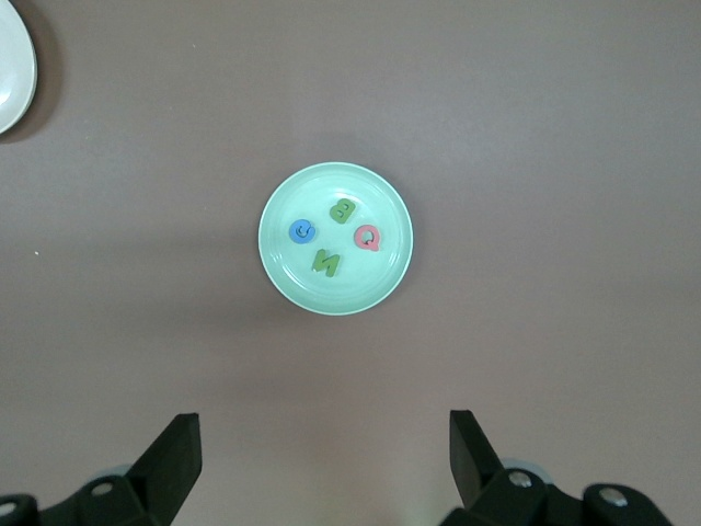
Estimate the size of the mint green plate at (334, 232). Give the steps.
Physical size ~ 19.8 cm
Edge pixels: (335, 162), (335, 315)
Size in the image = 315 - 162 = 153 px
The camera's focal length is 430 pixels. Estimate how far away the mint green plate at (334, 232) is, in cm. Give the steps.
Depth = focal length * physical size / size in the image = 430 * 19.8 / 153 = 55.6 cm
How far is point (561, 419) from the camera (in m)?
0.618
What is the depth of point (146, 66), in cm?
52.9
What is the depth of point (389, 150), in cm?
54.7
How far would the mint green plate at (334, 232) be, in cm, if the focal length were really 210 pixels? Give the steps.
Depth = focal length * physical size / size in the image = 210 * 19.8 / 153 = 27.2 cm
